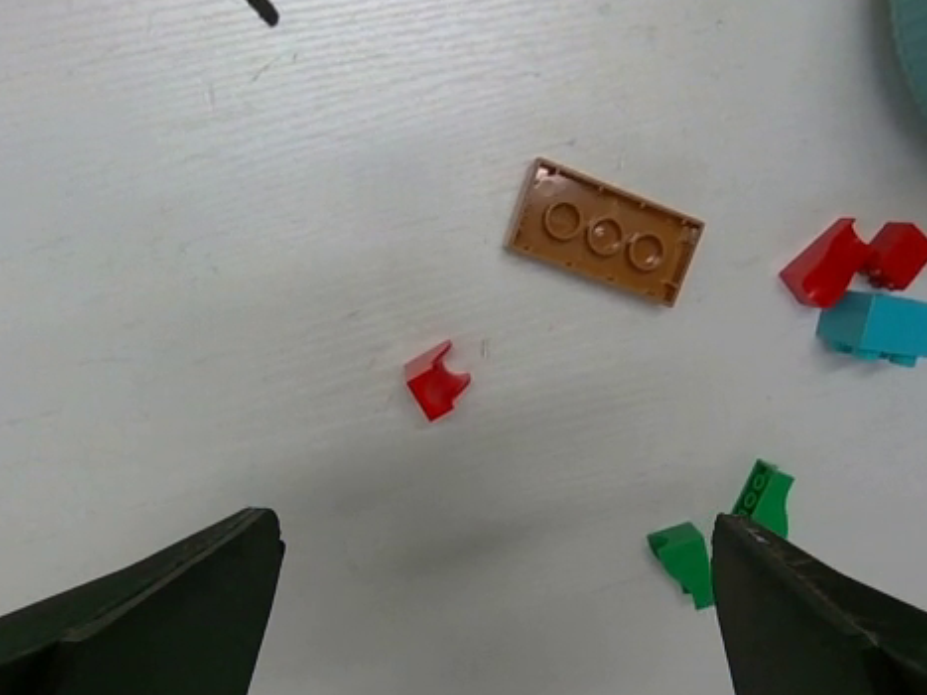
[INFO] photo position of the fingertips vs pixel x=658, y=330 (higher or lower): lower
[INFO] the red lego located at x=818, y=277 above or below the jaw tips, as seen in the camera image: above
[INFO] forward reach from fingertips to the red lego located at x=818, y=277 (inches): 5.8
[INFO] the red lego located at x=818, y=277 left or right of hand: right
